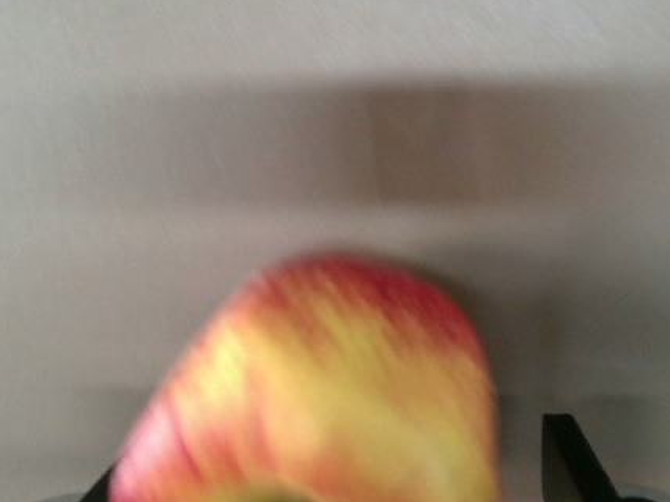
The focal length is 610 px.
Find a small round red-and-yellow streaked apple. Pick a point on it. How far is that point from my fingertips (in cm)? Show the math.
Where the fingertips would meet: at (367, 431), depth ≈ 16.4 cm
Small round red-and-yellow streaked apple: at (315, 436), depth ≈ 11.1 cm
Forward = object depth - fingertip depth = 11.1 - 16.4 = -5.3 cm
Right of the fingertips ≈ -0.6 cm
Down from the fingertips ≈ -1.9 cm
Distance = sqrt(forward^2 + right^2 + down^2) = sqrt((-5.3)^2 + (-0.6)^2 + (-1.9)^2) = 5.7 cm
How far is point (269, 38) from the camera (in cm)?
13.9
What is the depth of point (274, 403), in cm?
11.3
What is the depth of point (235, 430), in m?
0.112
